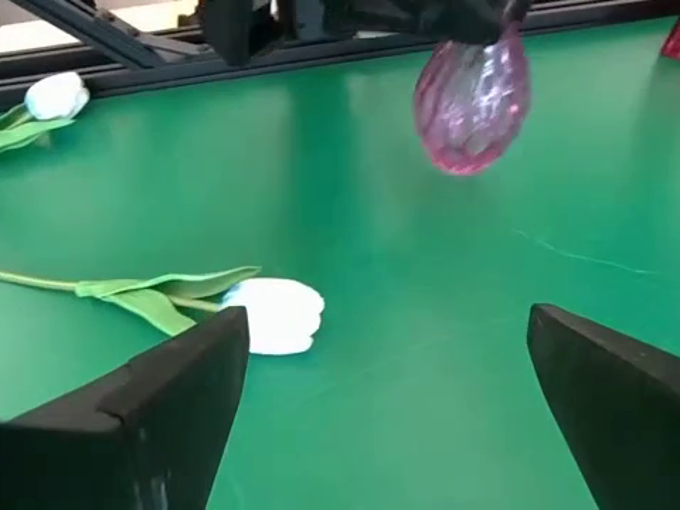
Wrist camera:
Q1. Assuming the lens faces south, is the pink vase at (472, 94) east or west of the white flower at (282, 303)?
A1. west

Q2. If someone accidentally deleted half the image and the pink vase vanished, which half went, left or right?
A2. right

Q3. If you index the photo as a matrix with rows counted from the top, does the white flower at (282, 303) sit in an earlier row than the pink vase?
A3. no

